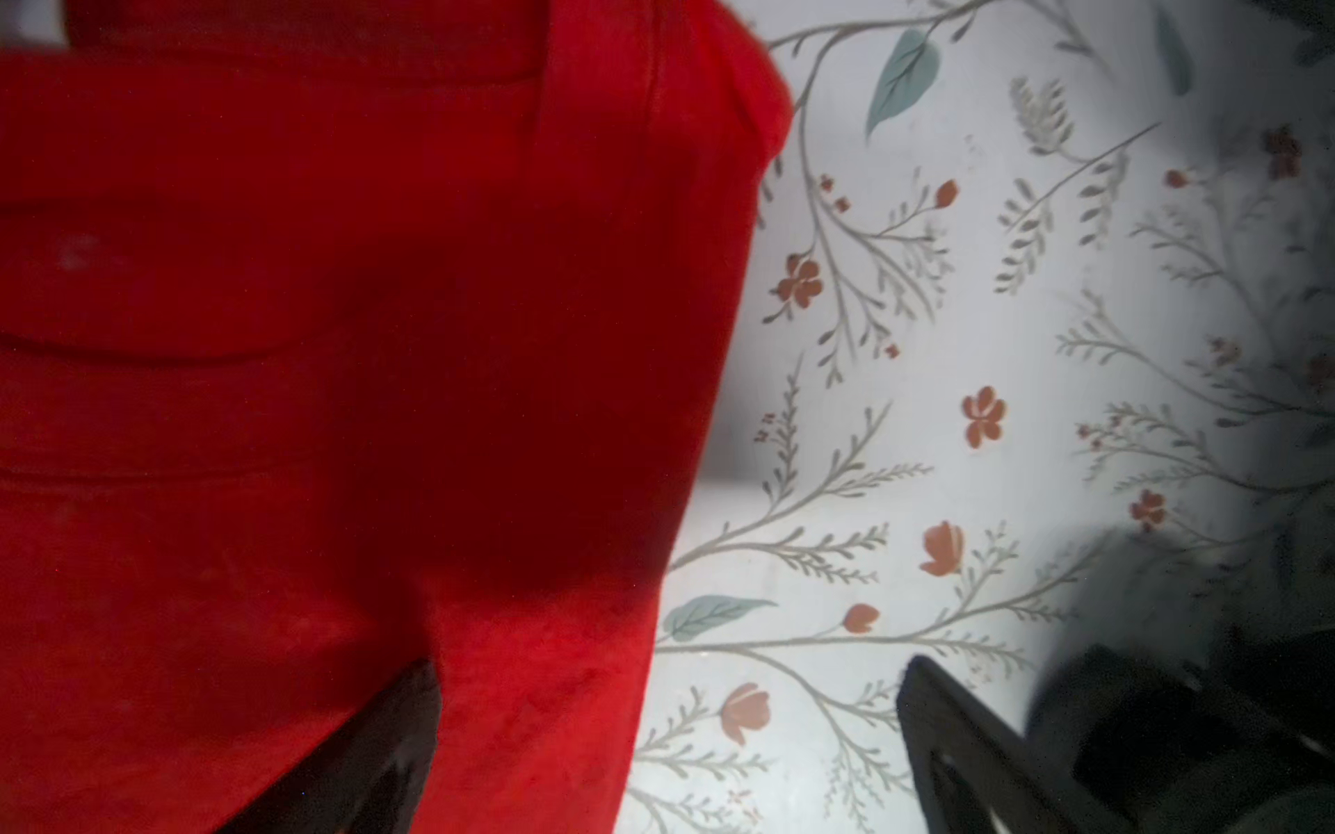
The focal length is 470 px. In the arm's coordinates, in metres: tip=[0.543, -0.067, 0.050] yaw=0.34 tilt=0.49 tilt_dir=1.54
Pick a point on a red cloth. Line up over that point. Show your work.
Red cloth: pixel (377, 233)
Where the gripper would land: (651, 649)
Gap right in the image: about -0.055 m
Gap up in the image: about 0.084 m
Image right, in the arm's axes = (cos(yaw), sin(yaw)) = (cos(0.34), sin(0.34)) = (0.943, 0.333)
Image up, in the arm's axes = (-sin(yaw), cos(yaw)) = (-0.333, 0.943)
Move = gap right * image right + gap up * image up = -0.055 * (0.943, 0.333) + 0.084 * (-0.333, 0.943) = (-0.080, 0.061) m
Goal = tip + move = (0.543, -0.067) + (-0.080, 0.061) = (0.463, -0.006) m
Distance to move = sqrt((-0.080)^2 + 0.061^2) = 0.101 m
Lined up already (within 0.02 m)? 0.101 >= 0.02, so no
